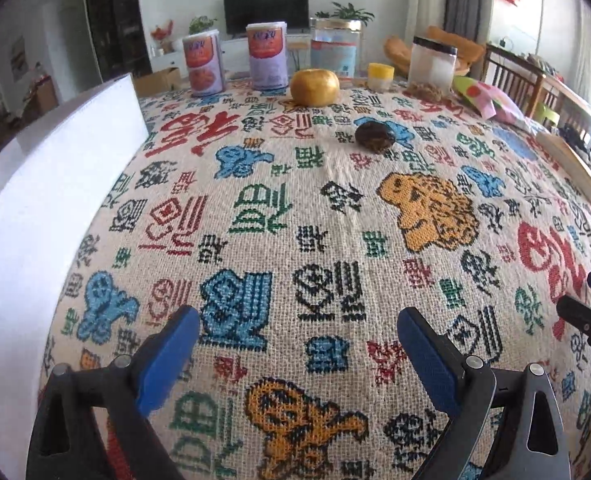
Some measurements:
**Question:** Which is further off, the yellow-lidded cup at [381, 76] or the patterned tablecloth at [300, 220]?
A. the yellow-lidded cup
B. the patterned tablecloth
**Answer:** A

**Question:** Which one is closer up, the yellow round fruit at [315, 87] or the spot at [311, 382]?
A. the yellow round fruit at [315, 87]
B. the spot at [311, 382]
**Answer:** B

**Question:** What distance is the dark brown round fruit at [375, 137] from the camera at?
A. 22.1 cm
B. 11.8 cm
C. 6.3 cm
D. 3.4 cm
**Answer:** A

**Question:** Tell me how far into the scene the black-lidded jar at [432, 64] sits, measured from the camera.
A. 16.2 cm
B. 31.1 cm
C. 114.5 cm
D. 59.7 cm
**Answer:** B

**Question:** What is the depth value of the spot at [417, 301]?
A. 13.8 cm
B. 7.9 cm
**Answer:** A

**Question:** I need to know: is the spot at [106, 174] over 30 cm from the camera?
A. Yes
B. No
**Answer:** B

